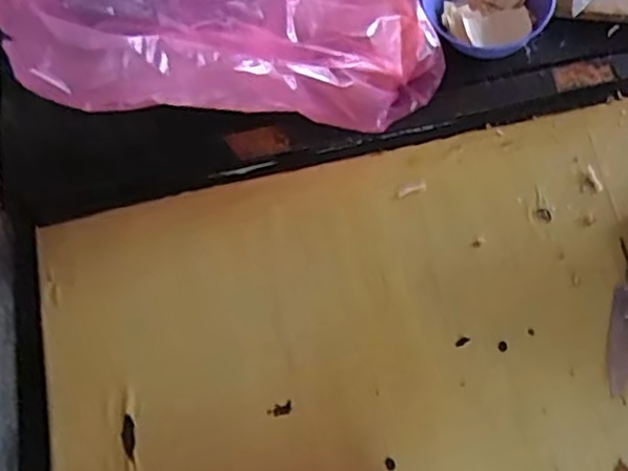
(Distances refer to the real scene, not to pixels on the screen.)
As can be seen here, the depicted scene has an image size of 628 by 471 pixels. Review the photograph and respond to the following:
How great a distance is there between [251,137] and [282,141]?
1.24 inches

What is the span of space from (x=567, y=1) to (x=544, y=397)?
18.86 inches

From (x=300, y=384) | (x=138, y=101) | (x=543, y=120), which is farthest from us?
(x=543, y=120)

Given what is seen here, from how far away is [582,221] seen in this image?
0.667m

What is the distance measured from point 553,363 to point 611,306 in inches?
3.49

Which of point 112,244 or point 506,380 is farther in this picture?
point 112,244

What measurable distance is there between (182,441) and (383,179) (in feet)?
1.097

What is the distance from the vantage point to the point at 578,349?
616 mm

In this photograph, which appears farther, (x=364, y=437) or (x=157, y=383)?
(x=157, y=383)

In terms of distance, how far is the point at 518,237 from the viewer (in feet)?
2.217

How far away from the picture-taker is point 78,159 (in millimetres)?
801

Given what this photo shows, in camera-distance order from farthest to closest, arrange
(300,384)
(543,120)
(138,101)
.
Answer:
1. (543,120)
2. (300,384)
3. (138,101)

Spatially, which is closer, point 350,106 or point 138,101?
point 138,101

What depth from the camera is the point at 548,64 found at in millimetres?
745

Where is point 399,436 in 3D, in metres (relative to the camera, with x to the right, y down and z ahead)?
(0.080, 0.192, 0.614)

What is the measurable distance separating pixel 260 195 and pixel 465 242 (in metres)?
0.229

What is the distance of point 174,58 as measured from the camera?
1.864 ft

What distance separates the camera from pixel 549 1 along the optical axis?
75.8cm

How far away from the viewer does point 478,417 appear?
607 millimetres

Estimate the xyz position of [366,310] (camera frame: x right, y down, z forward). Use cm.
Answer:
(5.5, 7.7, 67.8)

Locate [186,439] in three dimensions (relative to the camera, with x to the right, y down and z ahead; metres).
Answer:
(-0.116, 0.196, 0.662)

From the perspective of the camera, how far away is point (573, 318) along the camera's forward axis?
24.81 inches

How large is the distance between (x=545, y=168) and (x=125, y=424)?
1.639ft
